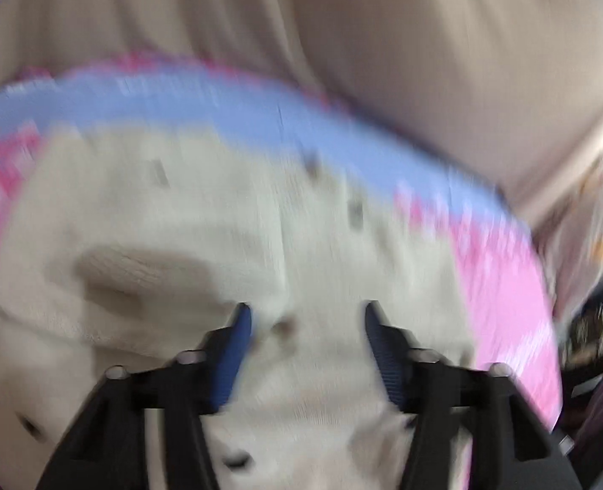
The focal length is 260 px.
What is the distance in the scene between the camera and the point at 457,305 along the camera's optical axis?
0.976 ft

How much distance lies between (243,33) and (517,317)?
779 mm

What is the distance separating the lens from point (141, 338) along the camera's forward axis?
6.26 inches

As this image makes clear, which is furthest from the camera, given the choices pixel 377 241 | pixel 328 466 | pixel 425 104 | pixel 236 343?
pixel 425 104

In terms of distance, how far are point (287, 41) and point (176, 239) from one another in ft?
1.19

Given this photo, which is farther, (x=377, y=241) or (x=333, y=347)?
(x=377, y=241)

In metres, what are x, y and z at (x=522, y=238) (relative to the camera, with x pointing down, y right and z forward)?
(-0.019, 0.705, 0.618)

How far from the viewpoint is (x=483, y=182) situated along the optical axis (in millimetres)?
555

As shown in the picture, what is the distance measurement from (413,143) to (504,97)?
0.759 feet

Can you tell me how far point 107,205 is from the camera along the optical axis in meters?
0.19

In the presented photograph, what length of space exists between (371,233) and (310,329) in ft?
0.44

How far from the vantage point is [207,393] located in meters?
0.07

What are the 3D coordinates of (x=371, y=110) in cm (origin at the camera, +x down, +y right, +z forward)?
(-26.8, 14.0, 46.2)

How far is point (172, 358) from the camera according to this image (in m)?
0.16

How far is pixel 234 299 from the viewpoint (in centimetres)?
20.4

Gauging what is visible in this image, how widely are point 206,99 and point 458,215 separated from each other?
496mm

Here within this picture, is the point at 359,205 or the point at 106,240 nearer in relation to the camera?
the point at 106,240

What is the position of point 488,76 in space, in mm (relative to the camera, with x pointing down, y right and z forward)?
(-267, 295, 270)

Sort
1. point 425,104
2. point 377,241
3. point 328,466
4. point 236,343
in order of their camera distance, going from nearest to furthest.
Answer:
point 236,343 < point 328,466 < point 377,241 < point 425,104

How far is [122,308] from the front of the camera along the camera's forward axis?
0.533 ft

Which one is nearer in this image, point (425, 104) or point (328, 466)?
point (328, 466)

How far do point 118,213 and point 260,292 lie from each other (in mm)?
148

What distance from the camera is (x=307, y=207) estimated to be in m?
0.27
